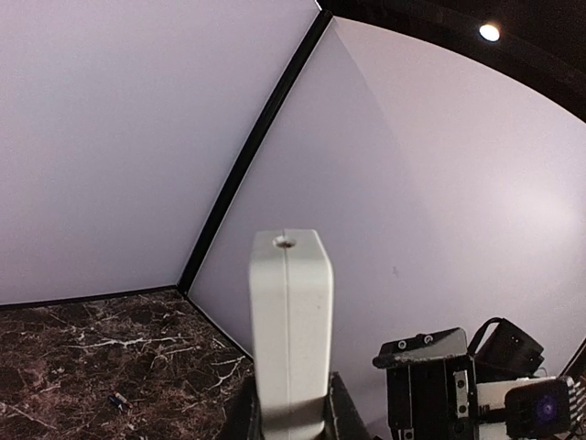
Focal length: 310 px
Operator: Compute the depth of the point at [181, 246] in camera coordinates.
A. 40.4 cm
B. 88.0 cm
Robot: B
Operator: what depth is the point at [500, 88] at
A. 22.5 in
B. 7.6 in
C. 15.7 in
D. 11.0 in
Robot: A
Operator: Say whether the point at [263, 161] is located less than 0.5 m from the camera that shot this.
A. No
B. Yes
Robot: A
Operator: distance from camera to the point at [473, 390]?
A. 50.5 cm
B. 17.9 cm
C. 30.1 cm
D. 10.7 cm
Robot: B
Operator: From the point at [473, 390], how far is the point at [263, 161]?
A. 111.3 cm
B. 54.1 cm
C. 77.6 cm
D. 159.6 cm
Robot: C
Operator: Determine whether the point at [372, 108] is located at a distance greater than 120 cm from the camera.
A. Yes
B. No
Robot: B
